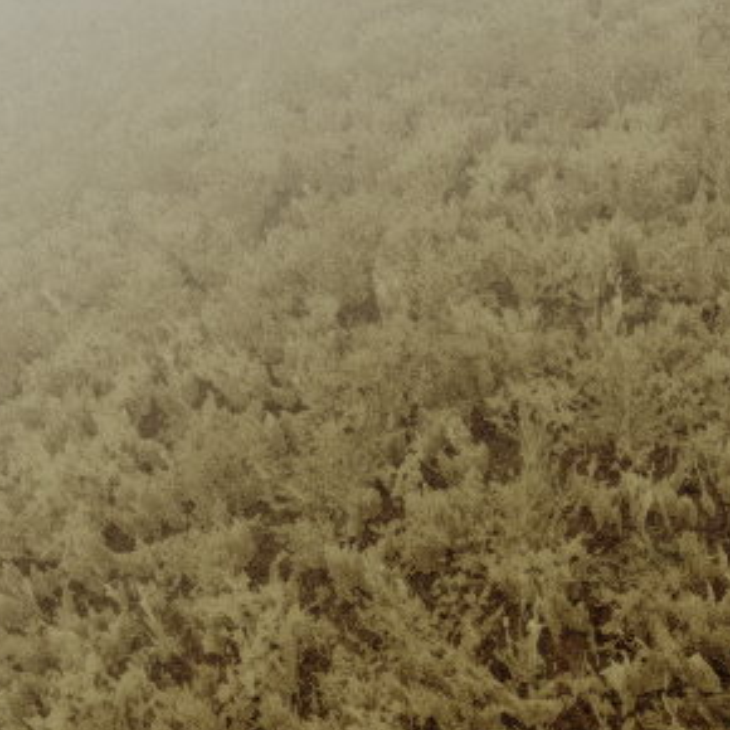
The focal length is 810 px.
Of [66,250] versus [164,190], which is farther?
[164,190]

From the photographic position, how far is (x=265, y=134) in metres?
8.72

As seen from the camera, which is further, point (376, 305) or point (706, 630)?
point (376, 305)

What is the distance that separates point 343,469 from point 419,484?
20.1 inches

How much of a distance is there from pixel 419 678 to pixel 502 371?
2.17m

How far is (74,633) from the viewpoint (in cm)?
419

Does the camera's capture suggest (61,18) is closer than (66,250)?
No

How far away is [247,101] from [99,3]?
10030mm

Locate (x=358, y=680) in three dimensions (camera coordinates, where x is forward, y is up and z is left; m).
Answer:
(4.05, -1.50, 0.07)

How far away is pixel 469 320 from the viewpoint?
5188mm

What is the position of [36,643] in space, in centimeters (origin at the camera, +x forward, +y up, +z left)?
(441, -158, 188)

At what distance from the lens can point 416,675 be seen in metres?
3.93

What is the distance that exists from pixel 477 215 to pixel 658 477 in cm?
289

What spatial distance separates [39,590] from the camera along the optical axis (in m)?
4.91

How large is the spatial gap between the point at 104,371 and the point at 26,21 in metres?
15.1

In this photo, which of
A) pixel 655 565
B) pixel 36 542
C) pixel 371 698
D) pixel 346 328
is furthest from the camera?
pixel 346 328

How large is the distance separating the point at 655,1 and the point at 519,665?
720 cm

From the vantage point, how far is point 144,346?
632 cm

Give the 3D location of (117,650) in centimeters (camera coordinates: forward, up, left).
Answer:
(448, -161, 142)

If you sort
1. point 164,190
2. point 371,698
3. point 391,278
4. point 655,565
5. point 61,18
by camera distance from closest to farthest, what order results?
point 371,698 < point 655,565 < point 391,278 < point 164,190 < point 61,18

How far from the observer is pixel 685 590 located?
13.6 ft

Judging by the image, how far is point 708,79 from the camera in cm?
695

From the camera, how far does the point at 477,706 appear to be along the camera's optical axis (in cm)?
391
